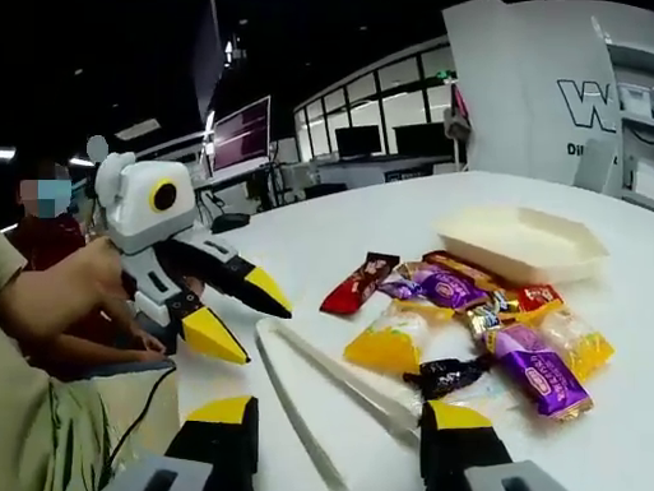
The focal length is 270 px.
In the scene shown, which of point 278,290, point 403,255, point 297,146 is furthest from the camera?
point 297,146

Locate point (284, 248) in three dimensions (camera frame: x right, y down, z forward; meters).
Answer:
(-0.063, 0.003, 0.398)

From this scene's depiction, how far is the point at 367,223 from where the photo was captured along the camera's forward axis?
448mm

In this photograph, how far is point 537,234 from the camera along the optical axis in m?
0.290

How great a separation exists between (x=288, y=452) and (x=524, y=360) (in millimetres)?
134

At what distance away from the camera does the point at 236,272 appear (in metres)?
0.205

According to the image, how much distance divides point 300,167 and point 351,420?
15.329 ft

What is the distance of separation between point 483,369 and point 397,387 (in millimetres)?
53

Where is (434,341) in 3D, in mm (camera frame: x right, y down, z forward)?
(73, 63, 163)

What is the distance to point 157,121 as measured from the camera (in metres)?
3.732

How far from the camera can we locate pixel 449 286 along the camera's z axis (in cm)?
19.4

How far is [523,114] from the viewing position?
1785 mm

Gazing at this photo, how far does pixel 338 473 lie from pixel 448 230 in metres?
0.260

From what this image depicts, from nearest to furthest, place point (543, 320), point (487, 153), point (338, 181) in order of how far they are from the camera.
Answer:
point (543, 320) < point (487, 153) < point (338, 181)

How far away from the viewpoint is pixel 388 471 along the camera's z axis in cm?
8.5

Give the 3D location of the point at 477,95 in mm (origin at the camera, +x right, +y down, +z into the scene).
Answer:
(1446, -1556, 2059)

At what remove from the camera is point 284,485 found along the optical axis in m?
0.084

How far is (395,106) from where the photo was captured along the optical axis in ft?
12.621

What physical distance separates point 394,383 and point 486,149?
277.2 cm

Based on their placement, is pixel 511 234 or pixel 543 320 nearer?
pixel 543 320

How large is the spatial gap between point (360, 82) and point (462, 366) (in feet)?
16.823

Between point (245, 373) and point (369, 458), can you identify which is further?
point (245, 373)

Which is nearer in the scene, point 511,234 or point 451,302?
point 451,302
